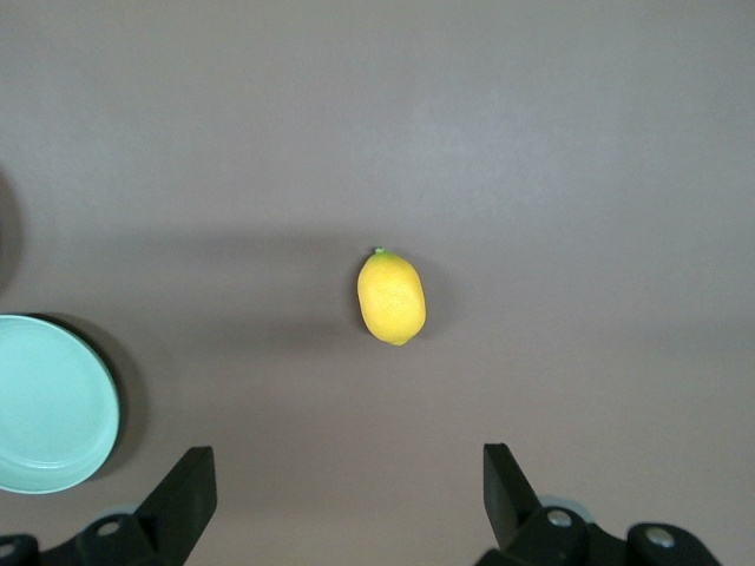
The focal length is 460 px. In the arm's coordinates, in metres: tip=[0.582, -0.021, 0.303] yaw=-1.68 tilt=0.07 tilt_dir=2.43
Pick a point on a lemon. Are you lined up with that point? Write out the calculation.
Lemon: at (389, 288)
Going straight down, the gripper lands at: (376, 302)
Error right in the picture: about 0.012 m
Error up in the picture: about 0.013 m
Picture right, in the arm's axes = (cos(yaw), sin(yaw)) = (cos(-1.68), sin(-1.68)) = (-0.109, -0.994)
Picture up, in the arm's axes = (-sin(yaw), cos(yaw)) = (0.994, -0.109)
Move = error right * picture right + error up * picture up = 0.012 * (-0.109, -0.994) + 0.013 * (0.994, -0.109) = (0.012, -0.013) m
Target = tip + move = (0.582, -0.021) + (0.012, -0.013) = (0.594, -0.034) m
Length of the move = sqrt(0.012^2 + (-0.013)^2) = 0.018 m
Lined up (within 0.02 m)? 0.018 < 0.02, so yes
